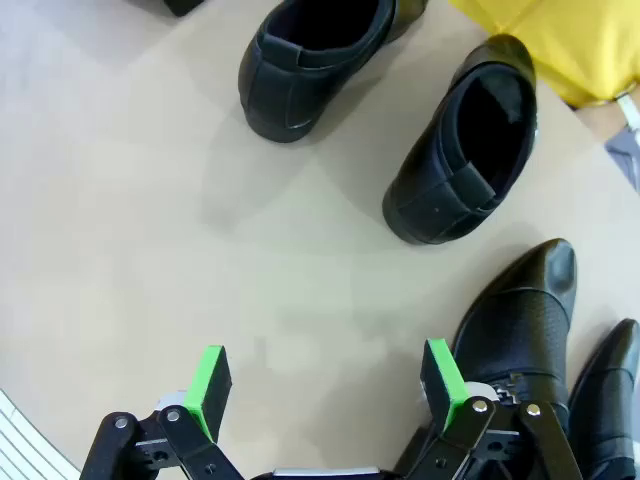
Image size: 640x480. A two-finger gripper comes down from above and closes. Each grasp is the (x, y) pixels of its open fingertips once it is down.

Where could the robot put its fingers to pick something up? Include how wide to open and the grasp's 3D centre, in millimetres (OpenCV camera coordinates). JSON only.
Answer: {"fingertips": [[446, 77], [537, 151]], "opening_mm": 88, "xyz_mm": [126, -96, 230]}

